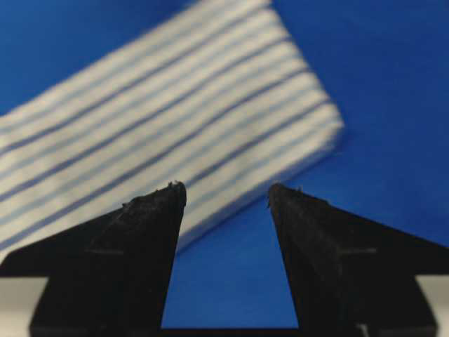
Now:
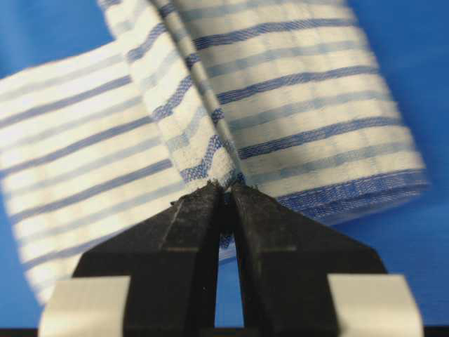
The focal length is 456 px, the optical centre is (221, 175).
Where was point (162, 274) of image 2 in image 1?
on the gripper
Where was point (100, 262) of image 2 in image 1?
on the gripper
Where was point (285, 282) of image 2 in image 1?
on the gripper
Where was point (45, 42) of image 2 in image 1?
out of view
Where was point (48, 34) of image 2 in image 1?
out of view
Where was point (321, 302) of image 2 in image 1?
on the gripper
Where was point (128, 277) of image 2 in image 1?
on the gripper
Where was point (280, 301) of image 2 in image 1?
on the gripper
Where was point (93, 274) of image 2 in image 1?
on the gripper
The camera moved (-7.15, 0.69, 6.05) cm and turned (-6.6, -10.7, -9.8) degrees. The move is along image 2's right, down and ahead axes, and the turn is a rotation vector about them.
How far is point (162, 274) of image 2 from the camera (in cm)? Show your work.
Match in image 1: it moves with the camera, so can't triangulate
Depth by eye: about 8.0 cm
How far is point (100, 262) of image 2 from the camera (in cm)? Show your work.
Match in image 1: it moves with the camera, so can't triangulate
Depth by eye: about 8.2 cm
